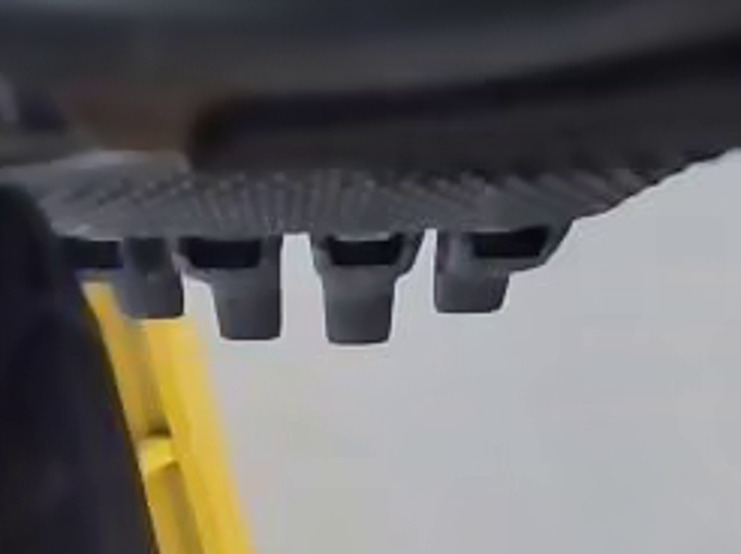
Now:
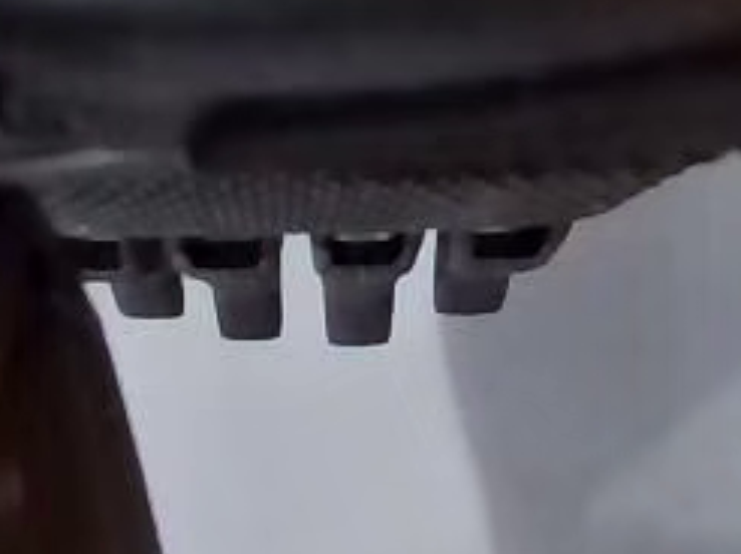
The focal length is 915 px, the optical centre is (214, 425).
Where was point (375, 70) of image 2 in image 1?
on the gripper
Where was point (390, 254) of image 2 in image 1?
on the gripper
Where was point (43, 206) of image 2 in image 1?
on the gripper
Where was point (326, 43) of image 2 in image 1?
on the gripper
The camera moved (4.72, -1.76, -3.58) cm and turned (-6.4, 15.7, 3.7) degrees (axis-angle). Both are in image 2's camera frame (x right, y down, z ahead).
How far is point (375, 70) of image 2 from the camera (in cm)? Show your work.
In image 1: it moves with the camera, so can't triangulate
Depth by eye ≈ 4.8 cm
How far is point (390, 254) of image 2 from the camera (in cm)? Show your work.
In image 1: it moves with the camera, so can't triangulate
Depth by eye ≈ 12.7 cm
